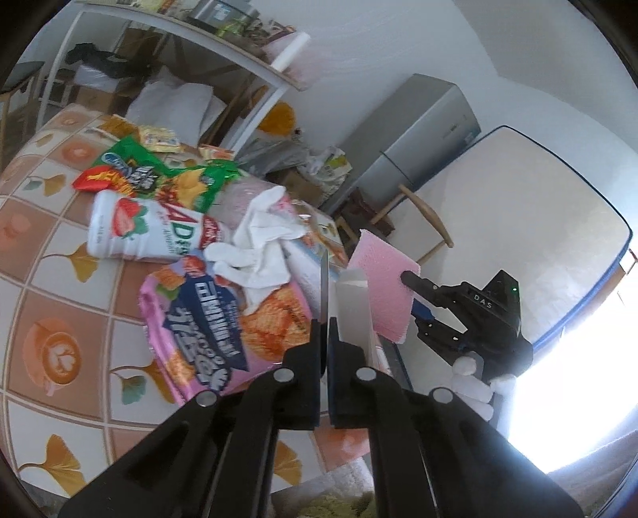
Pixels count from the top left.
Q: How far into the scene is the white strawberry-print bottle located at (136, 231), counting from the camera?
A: Looks like 6.7 in.
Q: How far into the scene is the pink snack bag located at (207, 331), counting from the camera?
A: Looks like 7.9 in.
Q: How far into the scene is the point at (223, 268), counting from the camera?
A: Looks like 9.3 in.
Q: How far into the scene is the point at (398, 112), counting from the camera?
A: Looks like 64.5 in.
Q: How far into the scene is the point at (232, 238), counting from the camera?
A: Looks like 10.5 in.
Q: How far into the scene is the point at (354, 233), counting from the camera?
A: Looks like 41.9 in.
